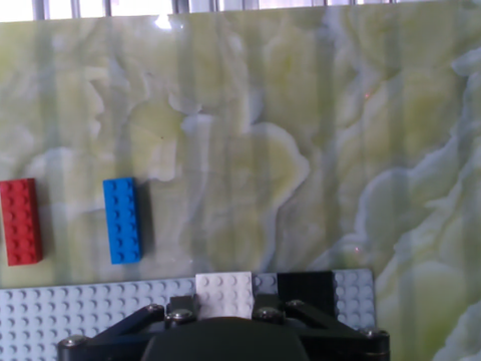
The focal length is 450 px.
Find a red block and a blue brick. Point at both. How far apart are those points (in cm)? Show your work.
Red block: pixel (19, 202), depth ≈ 25.0 cm
Blue brick: pixel (121, 209), depth ≈ 25.3 cm
Offset across the image ≈ 5.6 cm
Depth offset = 25.3 − 25.0 = 0.3 cm
Distance = √(offset across the image² + depth offset²) = √(5.6² + 0.3²) = 5.6 cm
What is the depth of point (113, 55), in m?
0.260
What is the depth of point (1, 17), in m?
0.259
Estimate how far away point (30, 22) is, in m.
0.259
